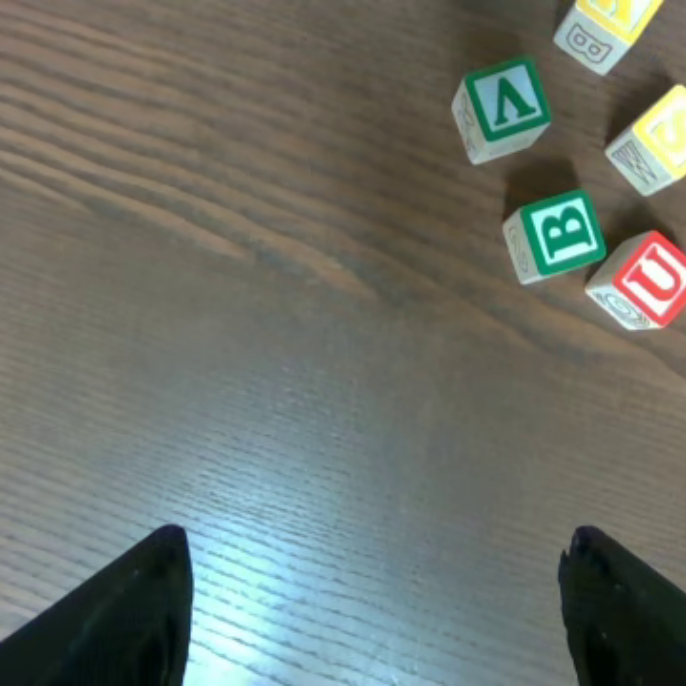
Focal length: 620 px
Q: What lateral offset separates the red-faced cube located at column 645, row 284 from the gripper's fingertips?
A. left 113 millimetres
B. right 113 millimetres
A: B. right 113 millimetres
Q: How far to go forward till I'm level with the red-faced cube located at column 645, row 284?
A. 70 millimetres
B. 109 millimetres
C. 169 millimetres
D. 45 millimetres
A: C. 169 millimetres
